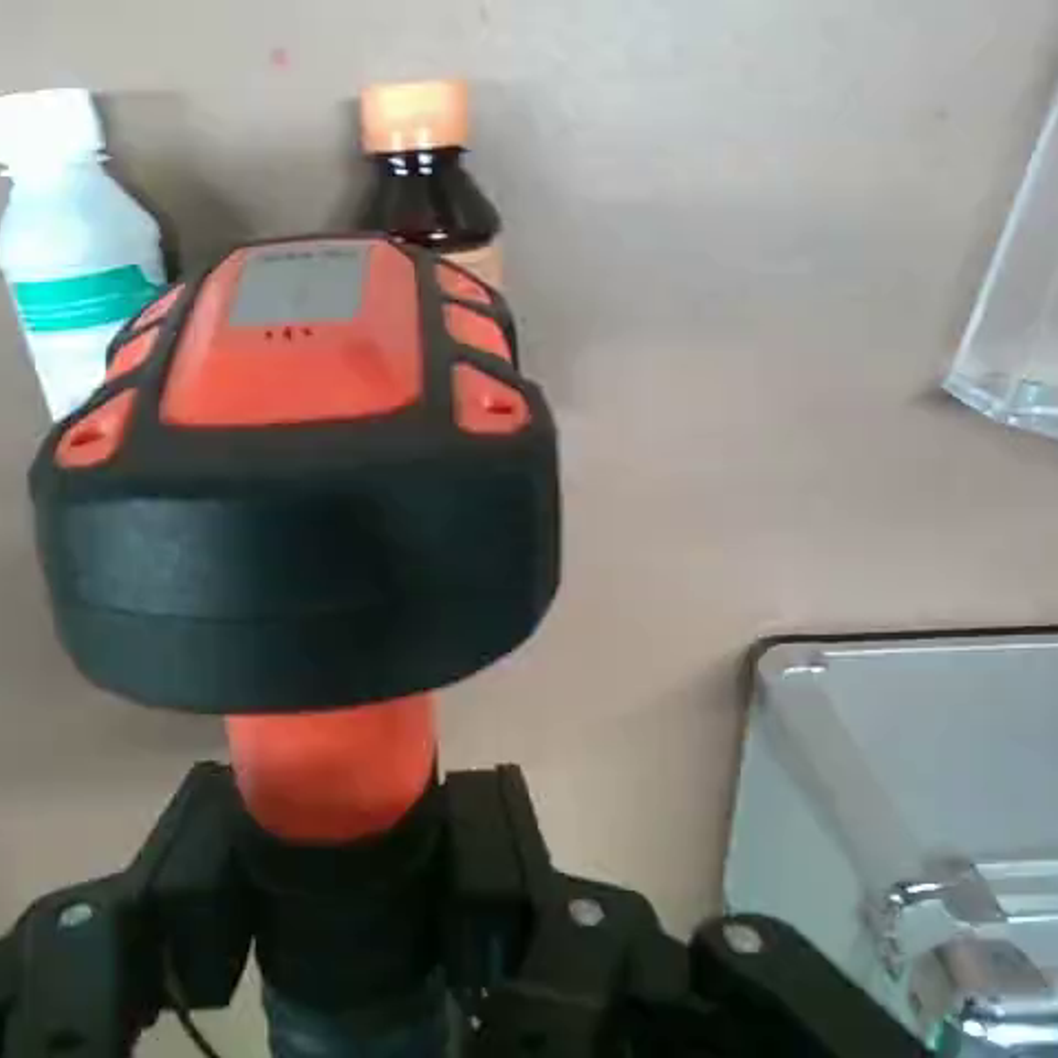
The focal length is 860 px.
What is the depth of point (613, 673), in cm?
34.3
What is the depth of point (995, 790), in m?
0.26
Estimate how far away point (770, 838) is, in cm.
32.5
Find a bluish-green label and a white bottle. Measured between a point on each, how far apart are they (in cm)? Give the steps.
Bluish-green label: pixel (109, 296), depth ≈ 23.5 cm
White bottle: pixel (80, 258), depth ≈ 22.9 cm
Difference in the image plane ≈ 1.0 cm
Depth difference = 23.5 − 22.9 = 0.6 cm
Straight-line distance = √(difference in the image plane² + depth difference²) = √(1.0² + 0.6²) = 1.2 cm
